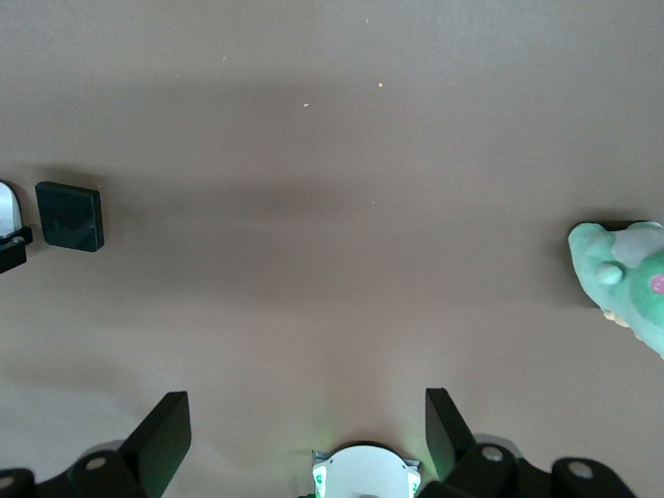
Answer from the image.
Tell me if the phone located at (70, 216) is wider than 20 centimeters. (yes/no)

No

Identify the one closer to the camera: the toy located at (627, 281) or the phone located at (70, 216).

The toy

